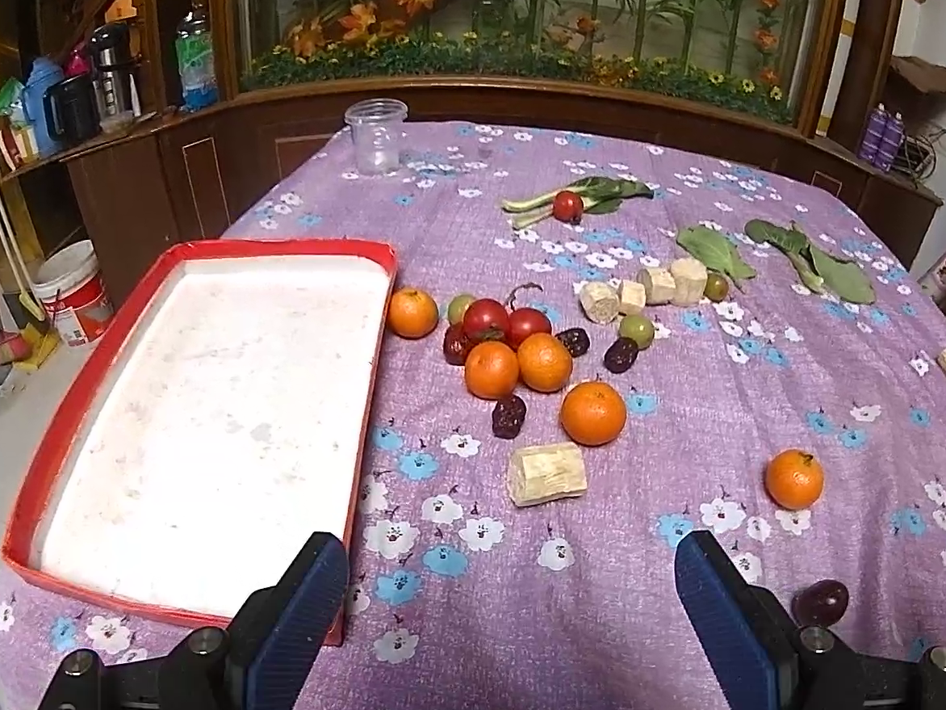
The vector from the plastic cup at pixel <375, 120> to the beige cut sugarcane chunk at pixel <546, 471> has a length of 49.1 centimeters.
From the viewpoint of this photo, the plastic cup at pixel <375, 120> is 50.9 centimeters away.
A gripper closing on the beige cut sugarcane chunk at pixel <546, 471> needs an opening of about 3.9 centimeters.
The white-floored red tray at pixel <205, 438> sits 25.5 centimeters from the camera.
